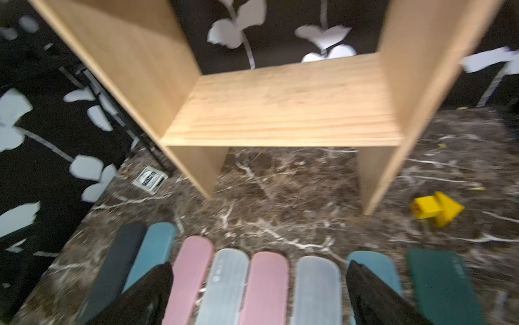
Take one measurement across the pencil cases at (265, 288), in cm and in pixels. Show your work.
Actual size ≈ 8.2 cm
Endpoints: (246, 287), (288, 291)
Apparent size = sqrt((288 - 246)^2 + (291 - 287)^2) = 42 px
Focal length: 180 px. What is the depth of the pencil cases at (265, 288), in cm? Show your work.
Distance = focal length * actual size / apparent size = 180 * 8.2 / 42 = 35.1 cm
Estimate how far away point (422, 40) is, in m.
0.197
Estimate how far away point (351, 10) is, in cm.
39.3
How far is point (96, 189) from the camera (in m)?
0.625
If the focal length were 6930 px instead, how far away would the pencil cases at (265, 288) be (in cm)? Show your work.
Distance = focal length * actual size / apparent size = 6930 * 8.2 / 42 = 1353.0 cm
